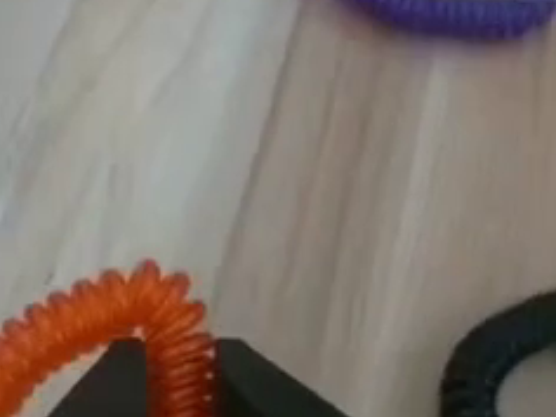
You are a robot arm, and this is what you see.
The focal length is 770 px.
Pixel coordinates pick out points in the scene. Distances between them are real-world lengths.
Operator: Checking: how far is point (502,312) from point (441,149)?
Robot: ~4.2 centimeters
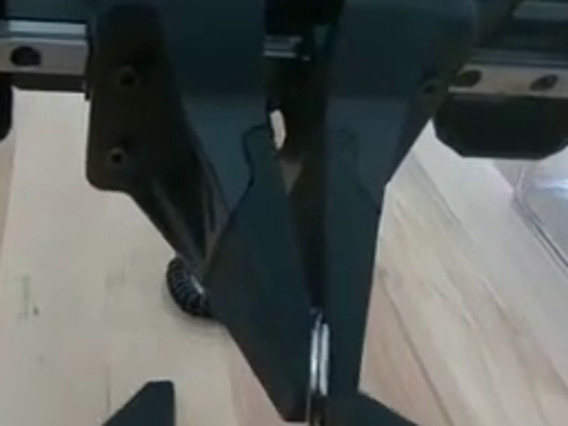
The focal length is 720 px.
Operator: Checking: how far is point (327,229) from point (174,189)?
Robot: ~3.3 centimeters
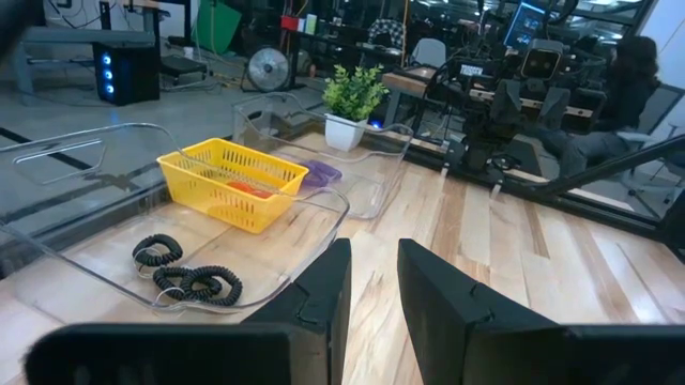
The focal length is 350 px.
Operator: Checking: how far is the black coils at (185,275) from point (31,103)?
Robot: ~342.2 centimeters
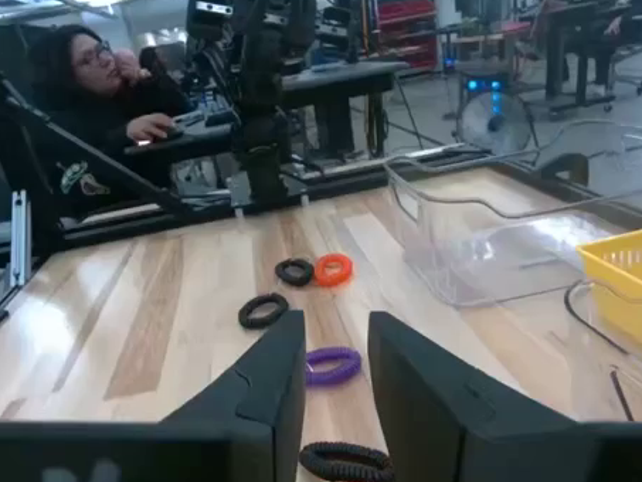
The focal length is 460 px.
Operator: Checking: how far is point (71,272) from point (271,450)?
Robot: ~66.7 centimeters
